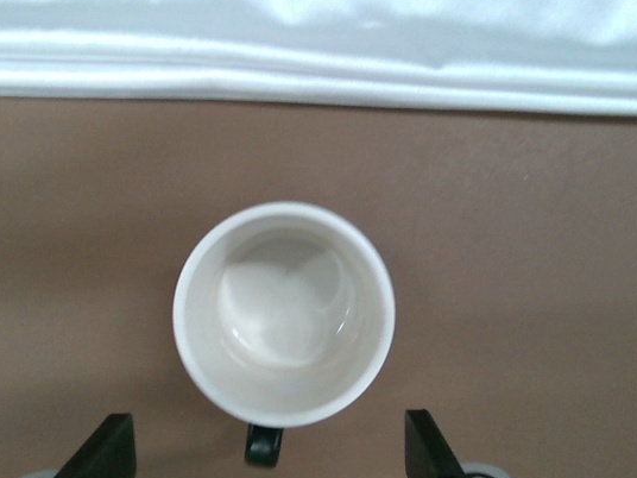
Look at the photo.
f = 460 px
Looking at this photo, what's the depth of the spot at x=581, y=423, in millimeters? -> 279 mm
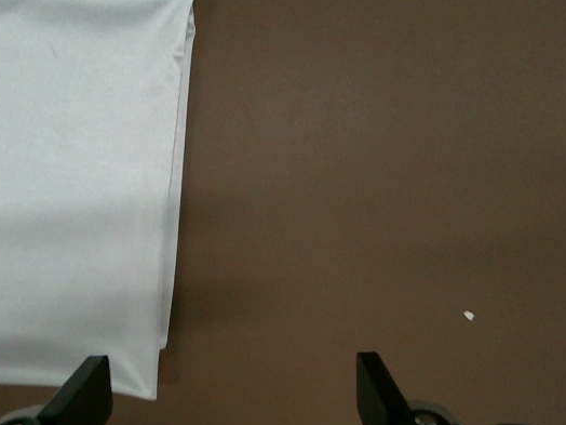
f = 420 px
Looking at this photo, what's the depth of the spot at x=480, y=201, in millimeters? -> 406 mm
